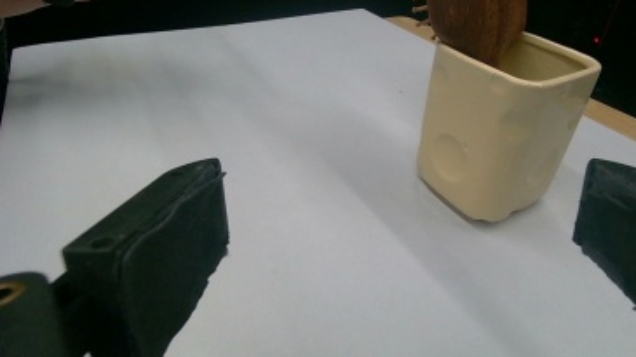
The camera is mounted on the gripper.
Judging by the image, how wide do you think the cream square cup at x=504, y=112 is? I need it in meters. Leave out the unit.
0.098

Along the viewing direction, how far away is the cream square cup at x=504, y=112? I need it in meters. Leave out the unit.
0.210

